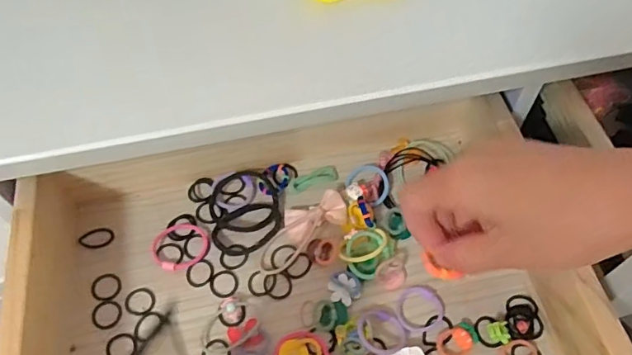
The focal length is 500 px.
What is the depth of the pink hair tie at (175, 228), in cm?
37.6
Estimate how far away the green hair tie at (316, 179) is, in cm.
40.0
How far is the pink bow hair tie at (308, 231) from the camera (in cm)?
37.4
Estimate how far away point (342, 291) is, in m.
0.351
